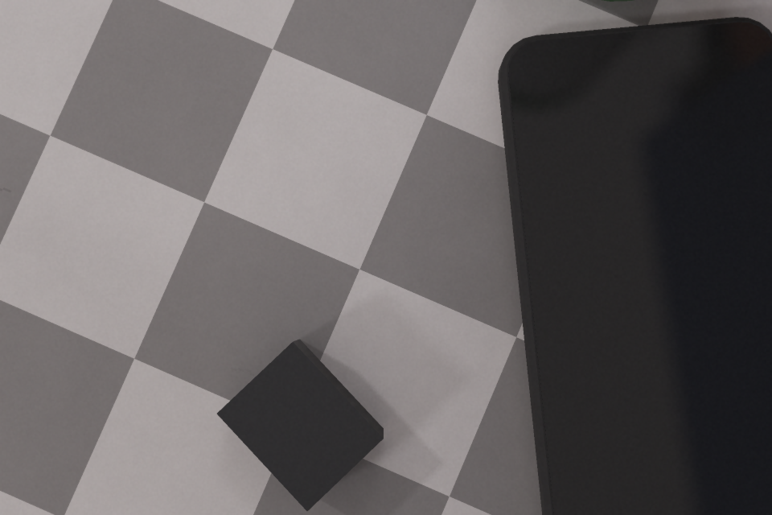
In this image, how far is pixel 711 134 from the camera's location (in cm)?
22.4

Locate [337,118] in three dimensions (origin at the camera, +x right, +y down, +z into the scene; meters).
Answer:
(-0.013, -0.038, 0.232)

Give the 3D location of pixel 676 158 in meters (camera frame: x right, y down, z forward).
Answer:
(0.076, -0.026, 0.223)

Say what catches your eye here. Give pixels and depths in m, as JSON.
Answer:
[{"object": "block", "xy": [302, 424], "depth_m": 0.209}]

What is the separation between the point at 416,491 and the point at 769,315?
0.337 ft

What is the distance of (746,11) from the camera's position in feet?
0.768

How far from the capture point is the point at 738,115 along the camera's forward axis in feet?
0.735

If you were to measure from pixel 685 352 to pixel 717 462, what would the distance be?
2.9 centimetres

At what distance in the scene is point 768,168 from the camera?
22.3 centimetres

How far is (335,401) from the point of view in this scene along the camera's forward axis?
210 mm

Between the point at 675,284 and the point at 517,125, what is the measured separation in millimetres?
58

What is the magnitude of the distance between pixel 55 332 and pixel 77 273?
17 millimetres

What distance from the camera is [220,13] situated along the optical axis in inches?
9.20

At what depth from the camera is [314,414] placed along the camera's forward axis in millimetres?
210

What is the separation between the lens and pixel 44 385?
228 mm
